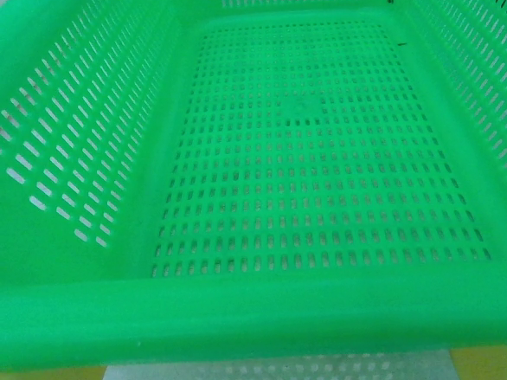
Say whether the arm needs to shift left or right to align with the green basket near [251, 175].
left
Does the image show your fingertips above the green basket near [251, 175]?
no
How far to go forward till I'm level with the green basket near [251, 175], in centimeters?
12.7 cm
